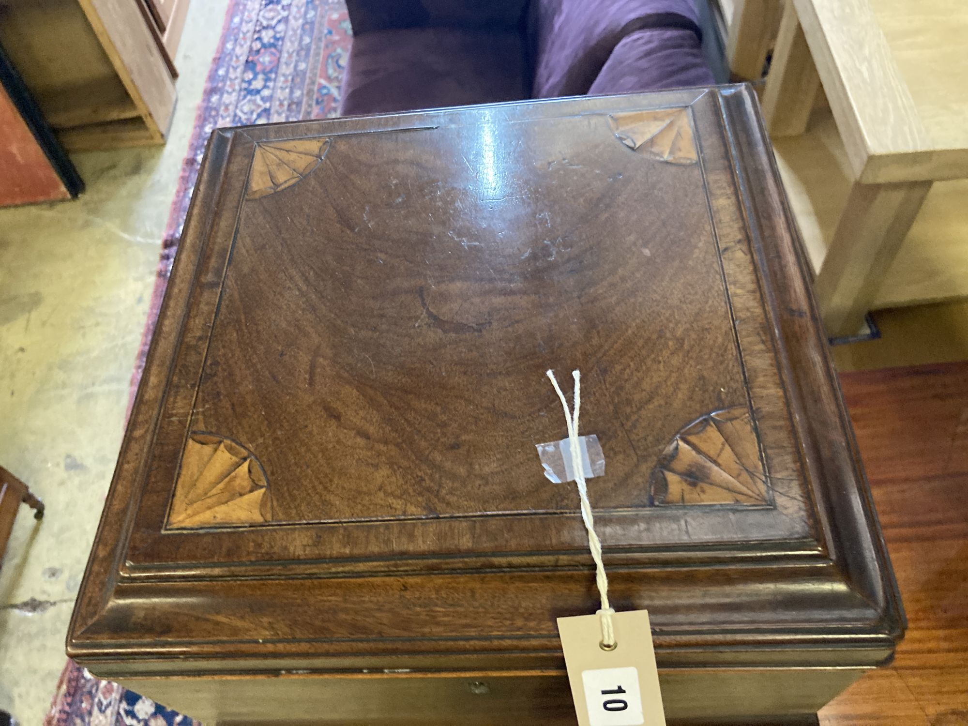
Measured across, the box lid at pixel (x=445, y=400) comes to 43 cm.
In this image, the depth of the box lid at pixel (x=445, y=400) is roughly 61 cm.
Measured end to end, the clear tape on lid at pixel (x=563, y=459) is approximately 4 cm.
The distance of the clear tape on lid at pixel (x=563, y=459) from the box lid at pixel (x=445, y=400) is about 8 cm.
